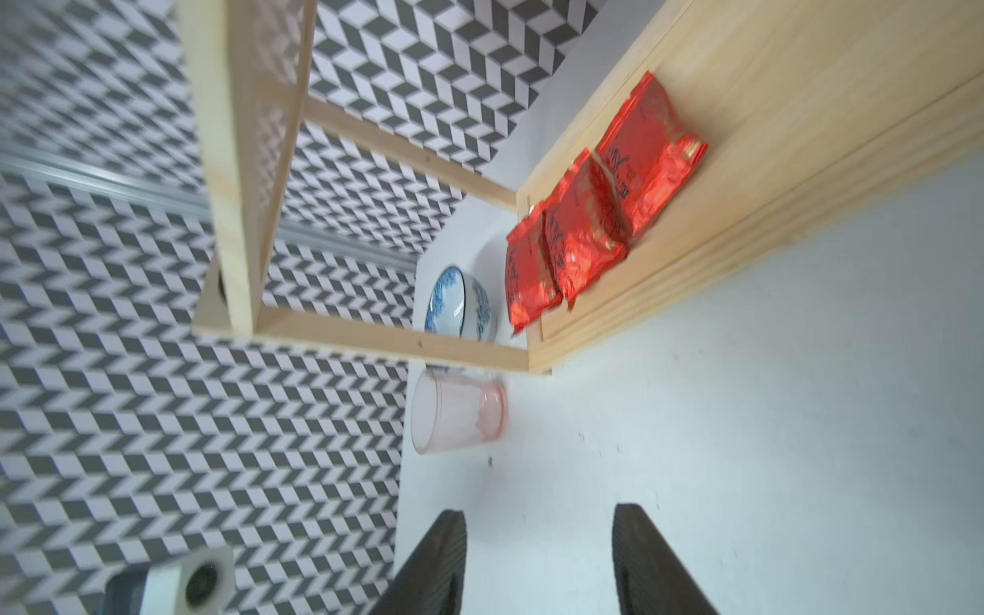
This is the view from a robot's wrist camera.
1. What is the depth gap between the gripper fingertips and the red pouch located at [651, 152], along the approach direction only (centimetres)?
That'd be 14.8 cm.
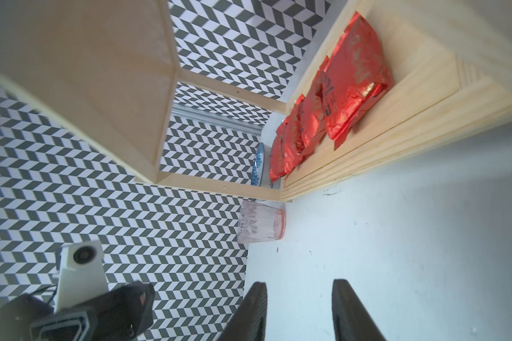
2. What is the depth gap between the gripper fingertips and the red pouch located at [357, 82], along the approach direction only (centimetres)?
That'd be 8.3 cm.
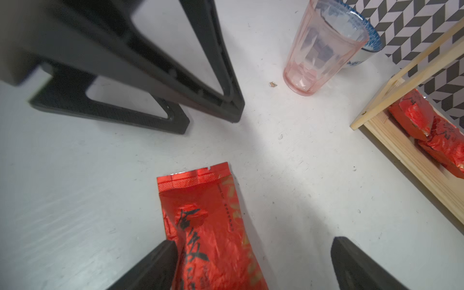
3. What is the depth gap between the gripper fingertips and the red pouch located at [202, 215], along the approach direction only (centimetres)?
That'd be 1.7 cm.
